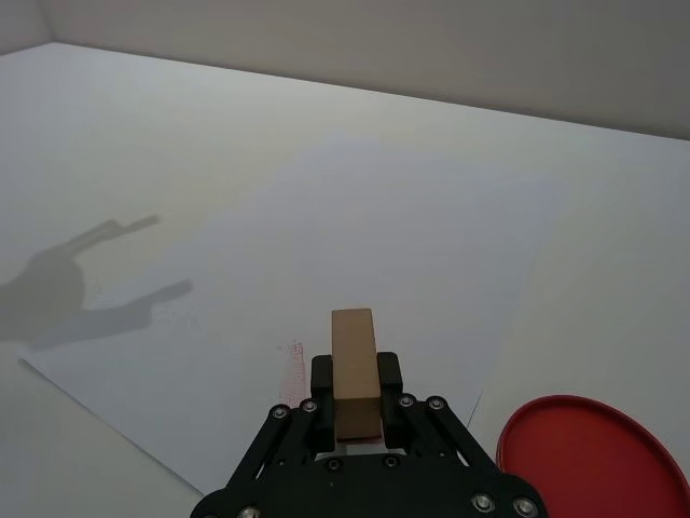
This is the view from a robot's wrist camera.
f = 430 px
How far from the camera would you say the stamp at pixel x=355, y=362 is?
Around 0.169 m

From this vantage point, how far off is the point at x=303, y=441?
Around 0.136 m

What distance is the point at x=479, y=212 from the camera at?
Around 0.292 m

